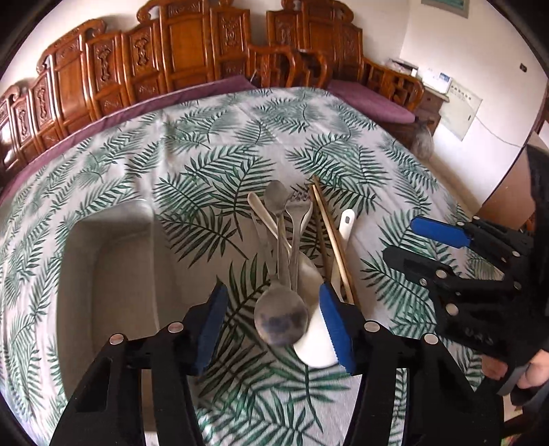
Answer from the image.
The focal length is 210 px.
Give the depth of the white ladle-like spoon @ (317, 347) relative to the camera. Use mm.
Somewhere near 150 millimetres.

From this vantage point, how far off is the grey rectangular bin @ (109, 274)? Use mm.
Close to 178 millimetres.

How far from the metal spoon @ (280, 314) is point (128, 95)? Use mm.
Approximately 1233 millimetres.

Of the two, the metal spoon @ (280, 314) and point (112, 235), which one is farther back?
Looks like point (112, 235).

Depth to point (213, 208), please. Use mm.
244 millimetres from the camera.

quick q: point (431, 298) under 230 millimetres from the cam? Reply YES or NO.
YES.

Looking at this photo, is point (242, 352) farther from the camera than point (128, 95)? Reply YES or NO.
NO.

